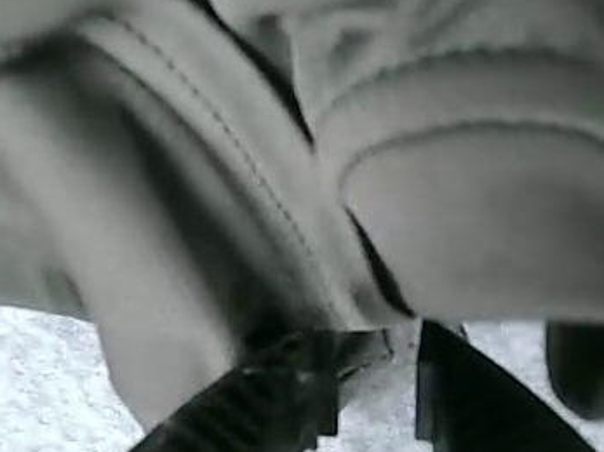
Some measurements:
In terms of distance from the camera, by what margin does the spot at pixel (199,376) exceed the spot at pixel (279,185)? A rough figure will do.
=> 2 cm
